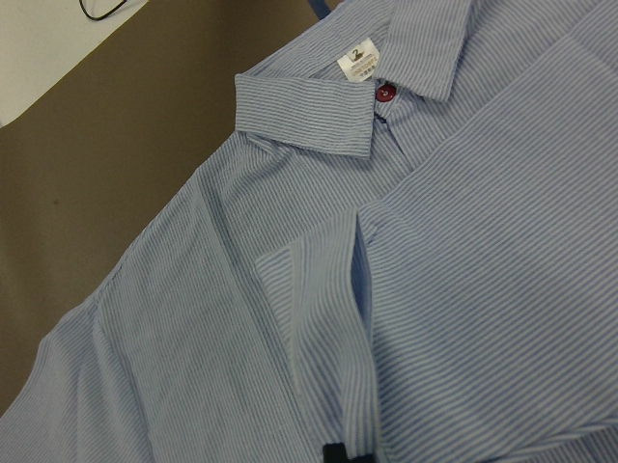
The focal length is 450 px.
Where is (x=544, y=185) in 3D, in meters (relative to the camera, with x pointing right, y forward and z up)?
(0.125, 0.238, 0.024)

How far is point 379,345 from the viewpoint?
24.7cm

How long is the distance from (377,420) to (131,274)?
0.807 ft

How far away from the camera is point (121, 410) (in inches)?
12.59

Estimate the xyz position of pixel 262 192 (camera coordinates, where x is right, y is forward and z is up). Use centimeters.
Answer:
(-3.3, 30.9, 2.6)

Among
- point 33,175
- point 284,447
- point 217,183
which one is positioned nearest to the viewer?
point 284,447

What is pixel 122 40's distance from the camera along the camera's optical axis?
40.0 cm

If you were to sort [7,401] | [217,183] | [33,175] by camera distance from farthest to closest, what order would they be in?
[33,175]
[7,401]
[217,183]

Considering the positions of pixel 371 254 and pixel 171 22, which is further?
pixel 171 22

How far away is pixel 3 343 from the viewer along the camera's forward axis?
385mm

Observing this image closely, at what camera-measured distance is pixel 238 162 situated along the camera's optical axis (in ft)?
1.053

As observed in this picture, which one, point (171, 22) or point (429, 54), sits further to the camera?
point (171, 22)

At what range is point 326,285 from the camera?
0.180 meters

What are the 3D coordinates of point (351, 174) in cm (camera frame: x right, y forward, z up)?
(2.7, 28.5, 3.6)

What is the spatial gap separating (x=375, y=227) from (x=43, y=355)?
0.291 m

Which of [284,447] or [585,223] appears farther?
[284,447]

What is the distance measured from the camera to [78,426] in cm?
33.2

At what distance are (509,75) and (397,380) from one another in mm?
185

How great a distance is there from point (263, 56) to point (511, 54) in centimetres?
17.1

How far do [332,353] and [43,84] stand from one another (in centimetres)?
63.5

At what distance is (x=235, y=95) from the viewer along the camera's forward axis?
1.104ft

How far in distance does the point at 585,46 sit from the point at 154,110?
0.305 m

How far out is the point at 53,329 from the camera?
0.362m
